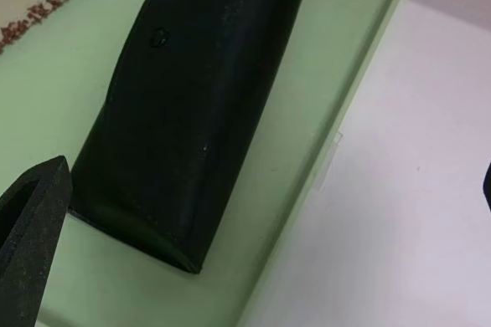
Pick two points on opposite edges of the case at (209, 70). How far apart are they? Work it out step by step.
Real size ≈ 6.8 cm
Edges: (126, 38), (268, 94)
Size in the image = √((268 - 126)² + (94 - 38)²) = 153 px
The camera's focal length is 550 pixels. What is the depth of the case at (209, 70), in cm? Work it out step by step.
Depth = focal length · real size / size in the image = 550 · 6.8 / 153 = 24.4 cm
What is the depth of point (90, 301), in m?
0.237
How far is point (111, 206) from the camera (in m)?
0.226
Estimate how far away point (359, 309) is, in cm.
23.5
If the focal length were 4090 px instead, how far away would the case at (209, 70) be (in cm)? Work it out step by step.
Depth = focal length · real size / size in the image = 4090 · 6.8 / 153 = 181.8 cm
